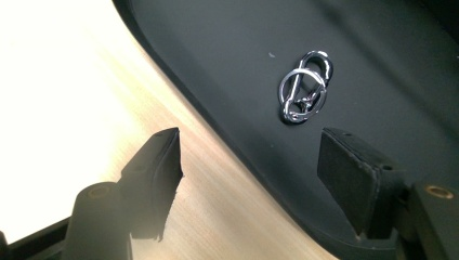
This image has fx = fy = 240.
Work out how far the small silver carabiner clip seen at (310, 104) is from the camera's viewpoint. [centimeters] 15.6 cm
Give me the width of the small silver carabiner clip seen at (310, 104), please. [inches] 1.2 in
